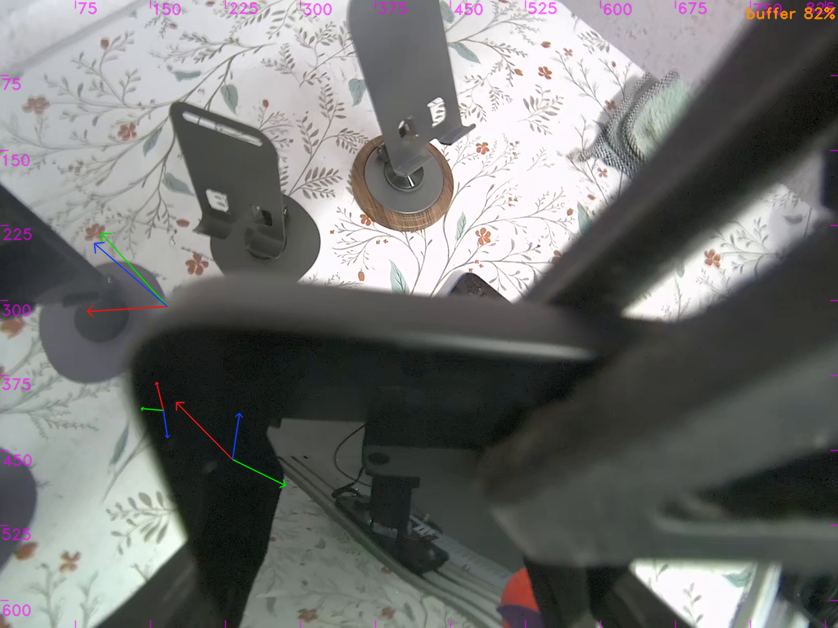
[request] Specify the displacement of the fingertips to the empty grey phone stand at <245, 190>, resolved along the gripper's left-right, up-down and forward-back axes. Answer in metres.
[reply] left: 0.092, then up: 0.053, then forward: 0.154
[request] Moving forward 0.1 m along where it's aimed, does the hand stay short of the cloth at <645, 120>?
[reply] yep
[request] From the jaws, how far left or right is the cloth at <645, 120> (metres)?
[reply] right: 0.250
